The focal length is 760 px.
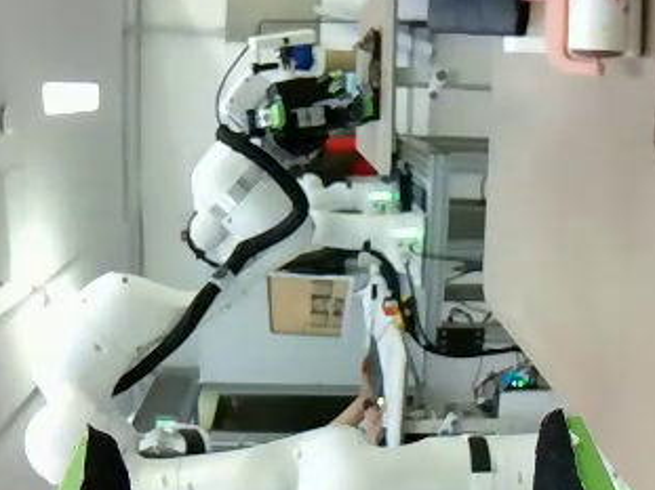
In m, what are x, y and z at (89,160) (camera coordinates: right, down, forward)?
(-1.626, -0.570, 5.059)

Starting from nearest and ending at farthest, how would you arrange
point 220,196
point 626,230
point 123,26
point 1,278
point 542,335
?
point 626,230
point 542,335
point 220,196
point 1,278
point 123,26

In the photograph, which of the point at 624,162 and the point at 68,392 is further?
the point at 68,392

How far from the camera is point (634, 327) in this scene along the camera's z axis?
0.565 metres

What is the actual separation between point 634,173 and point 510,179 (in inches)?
14.37

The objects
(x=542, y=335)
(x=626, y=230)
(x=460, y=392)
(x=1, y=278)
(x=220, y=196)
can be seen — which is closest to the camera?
(x=626, y=230)

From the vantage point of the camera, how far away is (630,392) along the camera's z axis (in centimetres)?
56.5

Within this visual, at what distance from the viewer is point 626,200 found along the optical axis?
0.585 m

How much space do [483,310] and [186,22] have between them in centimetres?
422.6

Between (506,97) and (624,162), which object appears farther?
(506,97)

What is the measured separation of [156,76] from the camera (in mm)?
5842

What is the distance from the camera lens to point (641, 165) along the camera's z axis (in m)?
0.553

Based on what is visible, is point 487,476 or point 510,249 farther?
point 510,249

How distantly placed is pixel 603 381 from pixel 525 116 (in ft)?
1.181

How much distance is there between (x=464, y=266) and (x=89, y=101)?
3443 millimetres

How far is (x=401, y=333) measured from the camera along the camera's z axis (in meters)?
2.561

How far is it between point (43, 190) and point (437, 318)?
2745mm

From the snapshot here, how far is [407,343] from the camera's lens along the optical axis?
2551 millimetres

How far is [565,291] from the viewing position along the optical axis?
28.92 inches

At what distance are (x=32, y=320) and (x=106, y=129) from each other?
185.1 centimetres

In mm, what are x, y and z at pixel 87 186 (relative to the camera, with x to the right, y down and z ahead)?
(-1618, -391, 4999)

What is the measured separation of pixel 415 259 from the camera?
7.964ft

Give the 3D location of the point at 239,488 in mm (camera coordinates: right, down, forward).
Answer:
(-97, 273, 826)
